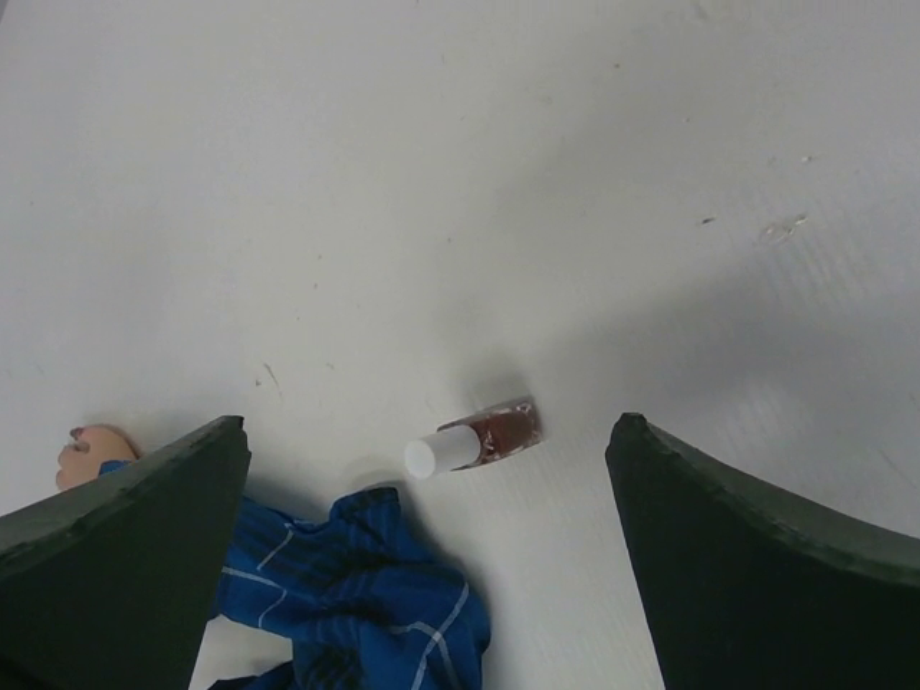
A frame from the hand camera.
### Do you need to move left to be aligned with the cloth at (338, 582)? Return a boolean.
True

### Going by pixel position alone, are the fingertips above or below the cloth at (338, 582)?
Above

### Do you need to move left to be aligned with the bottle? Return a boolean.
False

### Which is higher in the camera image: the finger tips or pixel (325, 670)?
The finger tips

